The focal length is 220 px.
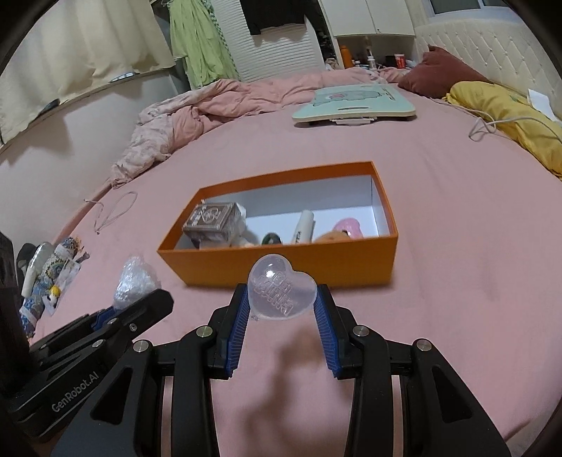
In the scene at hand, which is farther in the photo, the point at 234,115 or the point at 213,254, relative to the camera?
the point at 234,115

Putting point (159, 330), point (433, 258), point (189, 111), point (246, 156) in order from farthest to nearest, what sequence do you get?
point (189, 111) → point (246, 156) → point (159, 330) → point (433, 258)

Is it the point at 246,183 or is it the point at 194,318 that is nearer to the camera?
the point at 194,318

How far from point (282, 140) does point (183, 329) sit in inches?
20.11

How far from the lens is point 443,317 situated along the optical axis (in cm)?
13.6

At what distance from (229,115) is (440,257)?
3.819ft

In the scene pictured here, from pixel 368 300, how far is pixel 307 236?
4.03 inches

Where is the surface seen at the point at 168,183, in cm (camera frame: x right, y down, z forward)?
(-34.1, -15.9, 58.6)

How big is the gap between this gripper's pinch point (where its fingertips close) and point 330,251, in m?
0.055

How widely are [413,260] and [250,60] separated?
167.7 centimetres

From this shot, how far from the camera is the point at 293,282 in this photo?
109mm

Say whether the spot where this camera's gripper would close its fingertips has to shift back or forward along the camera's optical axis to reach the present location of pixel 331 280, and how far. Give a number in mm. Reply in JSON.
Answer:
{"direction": "forward", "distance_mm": 56}

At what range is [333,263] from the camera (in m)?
0.170

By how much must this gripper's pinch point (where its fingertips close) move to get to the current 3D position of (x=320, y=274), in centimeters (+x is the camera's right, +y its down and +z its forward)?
(3.4, -0.3, 5.2)

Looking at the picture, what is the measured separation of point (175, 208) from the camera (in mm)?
438

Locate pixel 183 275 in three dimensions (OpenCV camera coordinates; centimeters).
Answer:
(-11.5, 4.8, 23.8)

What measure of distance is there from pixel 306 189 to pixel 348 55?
1.571 metres

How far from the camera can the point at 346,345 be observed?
6.9 centimetres

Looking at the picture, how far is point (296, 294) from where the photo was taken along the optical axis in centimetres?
10.6

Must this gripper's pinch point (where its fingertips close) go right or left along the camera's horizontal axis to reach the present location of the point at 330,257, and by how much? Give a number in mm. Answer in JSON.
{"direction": "right", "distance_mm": 39}

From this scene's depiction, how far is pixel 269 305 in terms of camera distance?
10.7 cm

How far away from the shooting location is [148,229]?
40.6 cm

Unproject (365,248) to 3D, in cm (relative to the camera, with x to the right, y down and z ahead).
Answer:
(6.4, 0.9, 15.2)

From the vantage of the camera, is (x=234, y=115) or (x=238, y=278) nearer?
(x=238, y=278)

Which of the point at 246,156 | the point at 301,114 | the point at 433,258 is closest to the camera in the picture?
the point at 433,258

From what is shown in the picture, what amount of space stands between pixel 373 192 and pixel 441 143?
0.285 m

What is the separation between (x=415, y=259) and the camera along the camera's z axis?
188 mm
